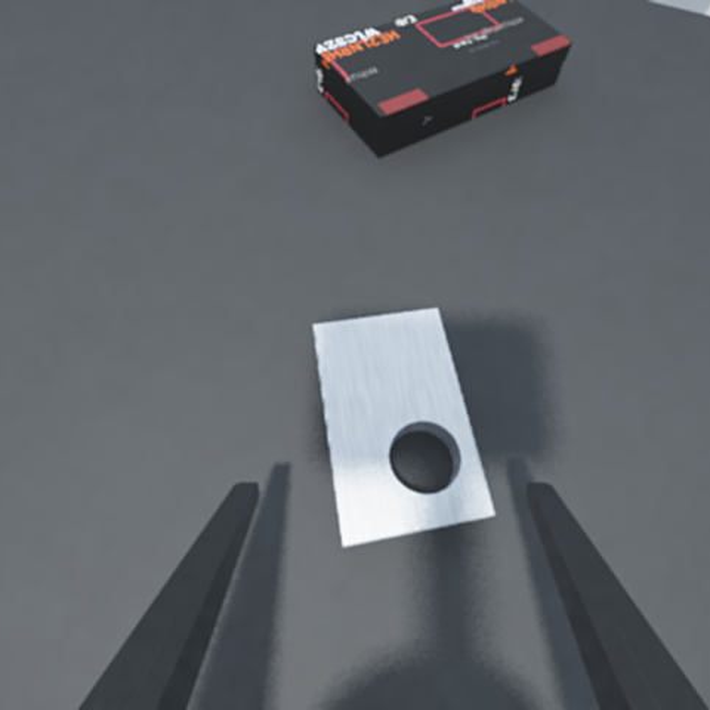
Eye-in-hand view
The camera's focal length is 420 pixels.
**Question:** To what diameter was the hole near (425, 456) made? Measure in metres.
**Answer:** 0.024

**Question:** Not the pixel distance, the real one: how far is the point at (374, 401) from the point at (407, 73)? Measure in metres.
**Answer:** 0.164

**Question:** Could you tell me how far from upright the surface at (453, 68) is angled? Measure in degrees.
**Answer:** 90

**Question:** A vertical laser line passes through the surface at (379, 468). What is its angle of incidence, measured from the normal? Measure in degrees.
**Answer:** 0

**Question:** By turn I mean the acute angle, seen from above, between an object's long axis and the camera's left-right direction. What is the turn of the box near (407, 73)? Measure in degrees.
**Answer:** 32

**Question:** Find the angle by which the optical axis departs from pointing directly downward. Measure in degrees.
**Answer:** 25

